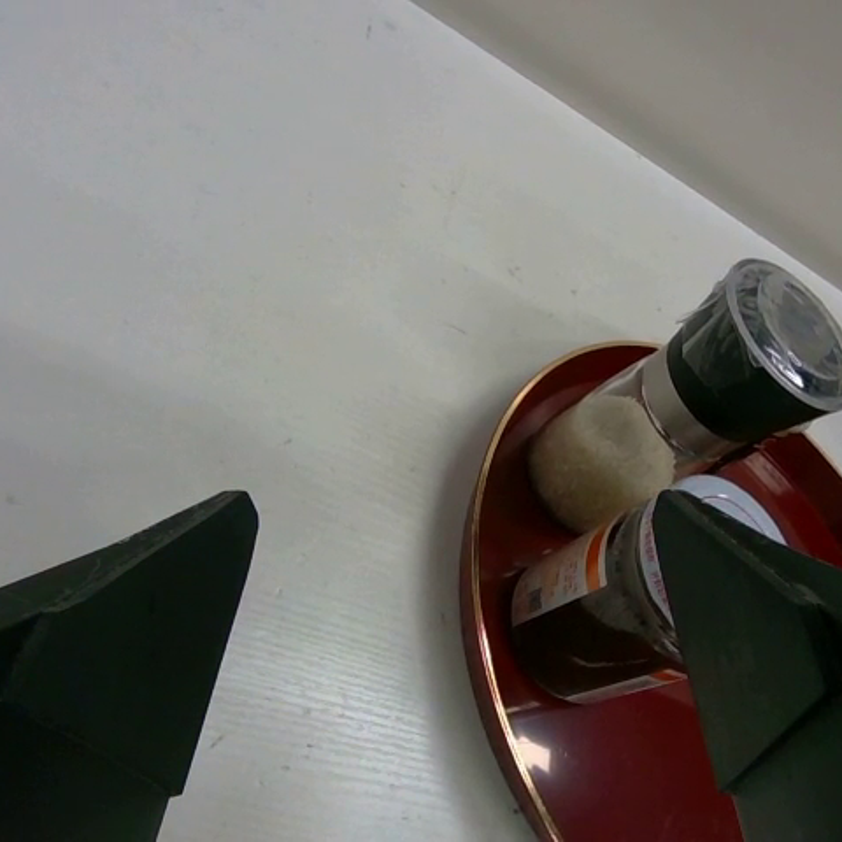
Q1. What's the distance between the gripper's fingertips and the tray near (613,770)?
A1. The gap is 0.181 meters.

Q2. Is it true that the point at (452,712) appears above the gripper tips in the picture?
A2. No.

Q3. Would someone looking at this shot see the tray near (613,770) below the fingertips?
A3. Yes.

